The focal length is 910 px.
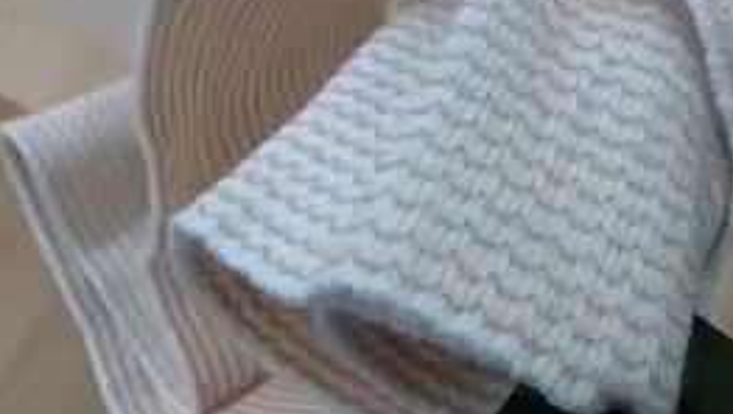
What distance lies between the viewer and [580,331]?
73 millimetres

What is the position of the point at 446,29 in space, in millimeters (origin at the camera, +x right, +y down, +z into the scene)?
(9, -20, 100)

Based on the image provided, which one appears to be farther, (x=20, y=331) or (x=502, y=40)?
(x=20, y=331)

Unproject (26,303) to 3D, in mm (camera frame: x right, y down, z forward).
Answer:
(-76, 22, 226)

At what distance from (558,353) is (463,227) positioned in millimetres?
14

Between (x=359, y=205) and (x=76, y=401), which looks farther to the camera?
(x=76, y=401)

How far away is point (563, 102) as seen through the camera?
85 mm

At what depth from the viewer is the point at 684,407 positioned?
3.00 inches

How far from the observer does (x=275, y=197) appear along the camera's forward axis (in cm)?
9.3

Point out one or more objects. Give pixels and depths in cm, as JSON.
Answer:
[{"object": "bandage", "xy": [602, 365], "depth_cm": 7.9}]

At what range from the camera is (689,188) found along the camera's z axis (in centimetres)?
8.1

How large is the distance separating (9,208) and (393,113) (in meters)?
0.159

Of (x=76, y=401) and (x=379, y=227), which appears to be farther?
(x=76, y=401)

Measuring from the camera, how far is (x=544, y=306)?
7.5 centimetres

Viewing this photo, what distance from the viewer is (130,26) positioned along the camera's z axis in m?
0.237

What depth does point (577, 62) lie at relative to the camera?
0.283 feet

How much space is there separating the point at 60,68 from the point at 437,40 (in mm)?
155
